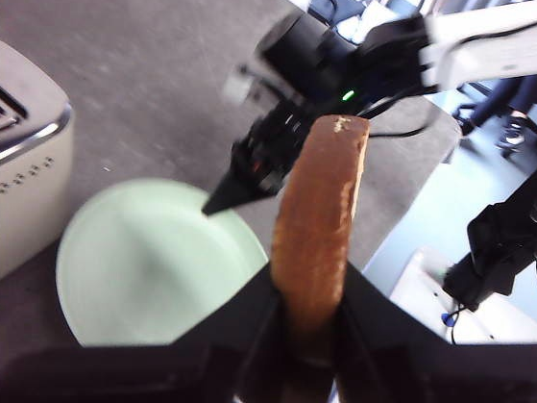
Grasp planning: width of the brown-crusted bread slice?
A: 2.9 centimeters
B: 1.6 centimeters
B

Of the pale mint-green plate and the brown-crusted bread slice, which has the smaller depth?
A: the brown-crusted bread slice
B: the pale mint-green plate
A

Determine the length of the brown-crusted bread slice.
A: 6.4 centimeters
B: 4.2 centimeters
A

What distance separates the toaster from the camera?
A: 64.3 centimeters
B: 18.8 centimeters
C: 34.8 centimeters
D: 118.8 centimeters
C

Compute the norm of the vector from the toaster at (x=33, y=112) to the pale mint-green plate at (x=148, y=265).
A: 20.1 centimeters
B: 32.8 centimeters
A

